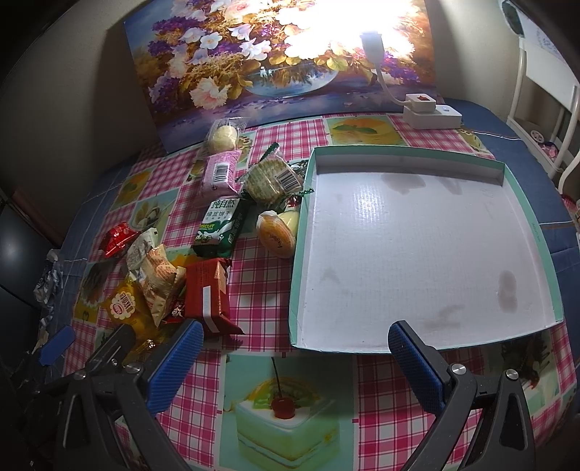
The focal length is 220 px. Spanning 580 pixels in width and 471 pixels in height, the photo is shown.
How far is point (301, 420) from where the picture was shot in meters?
0.144

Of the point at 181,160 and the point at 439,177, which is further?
the point at 181,160

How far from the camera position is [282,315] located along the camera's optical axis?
196mm

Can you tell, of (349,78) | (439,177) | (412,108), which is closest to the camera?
(439,177)

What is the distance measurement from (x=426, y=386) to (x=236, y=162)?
32.6 cm

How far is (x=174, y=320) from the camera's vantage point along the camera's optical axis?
0.193m

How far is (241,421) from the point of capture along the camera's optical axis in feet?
0.492

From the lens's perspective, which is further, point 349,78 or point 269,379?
point 349,78

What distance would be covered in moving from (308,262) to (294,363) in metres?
0.094

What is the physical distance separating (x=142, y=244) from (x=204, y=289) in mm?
149

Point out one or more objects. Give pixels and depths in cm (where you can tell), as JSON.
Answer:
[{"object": "tablecloth", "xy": [253, 290], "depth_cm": 21.4}, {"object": "tray", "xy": [522, 217]}, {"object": "green biscuit pack", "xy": [221, 226], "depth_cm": 22.7}]

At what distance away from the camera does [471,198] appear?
20.7 cm

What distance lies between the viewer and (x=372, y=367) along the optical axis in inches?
6.15

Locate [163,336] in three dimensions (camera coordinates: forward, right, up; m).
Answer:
(0.197, -0.139, -0.087)

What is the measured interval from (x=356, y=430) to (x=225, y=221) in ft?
0.770

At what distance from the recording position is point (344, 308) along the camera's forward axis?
18.5cm

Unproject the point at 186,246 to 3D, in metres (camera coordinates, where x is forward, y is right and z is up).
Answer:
(0.263, -0.138, 0.012)

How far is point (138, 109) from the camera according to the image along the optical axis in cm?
40.0
